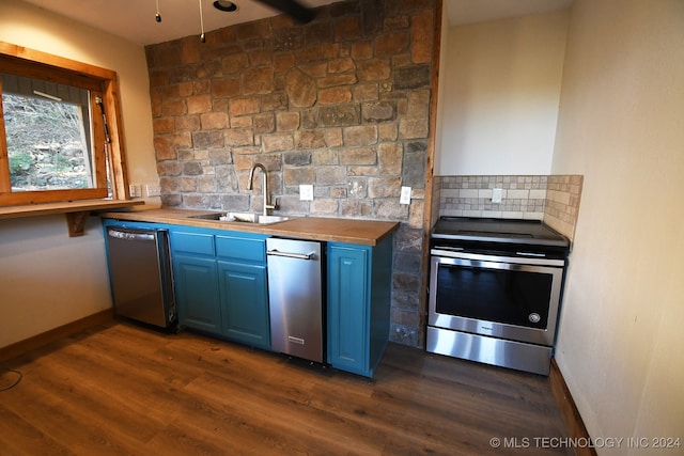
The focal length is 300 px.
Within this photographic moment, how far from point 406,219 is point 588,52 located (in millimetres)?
1453

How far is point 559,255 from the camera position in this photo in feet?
5.98

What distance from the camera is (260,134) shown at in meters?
2.56

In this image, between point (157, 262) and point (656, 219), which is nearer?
point (656, 219)

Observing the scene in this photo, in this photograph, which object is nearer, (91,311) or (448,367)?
(448,367)

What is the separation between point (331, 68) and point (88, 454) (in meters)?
2.68

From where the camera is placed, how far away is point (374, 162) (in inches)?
86.7

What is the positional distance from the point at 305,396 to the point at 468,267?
134cm

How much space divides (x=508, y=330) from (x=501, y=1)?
227 centimetres

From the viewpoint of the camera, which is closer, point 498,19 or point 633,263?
point 633,263

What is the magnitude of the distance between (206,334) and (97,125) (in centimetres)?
210

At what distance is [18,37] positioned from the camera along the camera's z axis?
2084 millimetres

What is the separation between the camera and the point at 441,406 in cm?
170

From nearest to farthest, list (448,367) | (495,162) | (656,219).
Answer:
(656,219)
(448,367)
(495,162)

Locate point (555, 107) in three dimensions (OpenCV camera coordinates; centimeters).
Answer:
(165, -93, 228)

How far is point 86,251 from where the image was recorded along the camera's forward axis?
8.41 ft

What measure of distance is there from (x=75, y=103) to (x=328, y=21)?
222cm

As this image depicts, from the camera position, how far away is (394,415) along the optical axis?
1639 mm

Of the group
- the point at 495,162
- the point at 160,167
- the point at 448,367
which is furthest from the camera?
the point at 160,167

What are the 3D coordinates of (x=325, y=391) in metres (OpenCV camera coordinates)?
(-0.10, 1.01, 1.83)

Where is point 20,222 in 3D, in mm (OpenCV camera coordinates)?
(-2341, -39, 2152)

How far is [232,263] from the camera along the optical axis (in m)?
2.13

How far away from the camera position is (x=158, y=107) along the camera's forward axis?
2.96 meters
